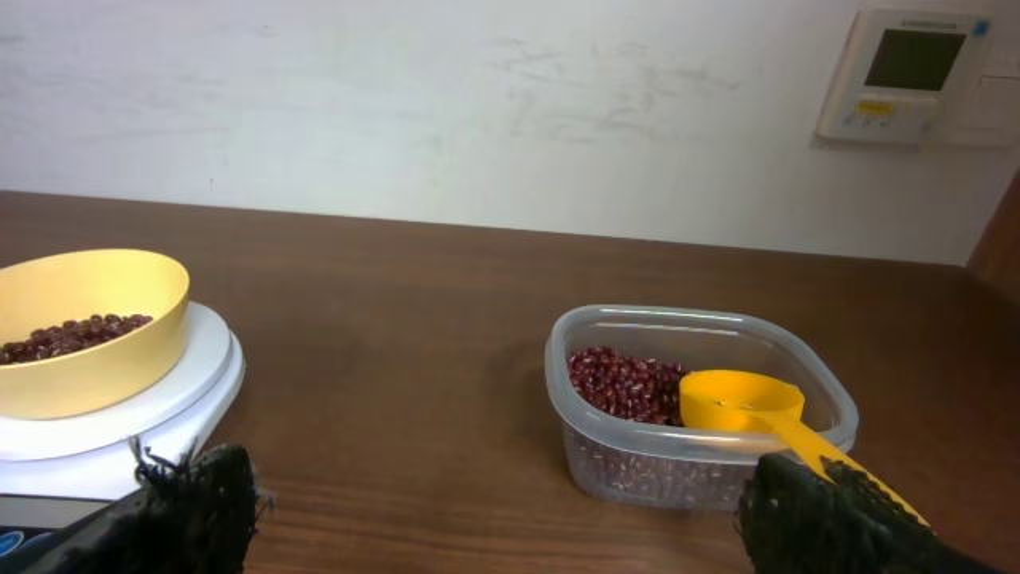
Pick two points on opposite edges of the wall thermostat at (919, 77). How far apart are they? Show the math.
Real size ≈ 14.2 cm
Opposite edges: (836, 73), (975, 80)
Apparent size = √((975 − 836)² + (80 − 73)²) = 139 px
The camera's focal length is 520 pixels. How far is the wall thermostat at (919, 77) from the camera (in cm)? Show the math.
Distance = focal length × real size ÷ apparent size = 520 × 14.2 ÷ 139 = 53.1 cm
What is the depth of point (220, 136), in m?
0.585
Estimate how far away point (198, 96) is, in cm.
56.3
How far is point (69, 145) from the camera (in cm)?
59.3
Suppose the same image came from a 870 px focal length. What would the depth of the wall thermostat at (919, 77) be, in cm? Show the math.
Distance = focal length × real size ÷ apparent size = 870 × 14.2 ÷ 139 = 88.9 cm
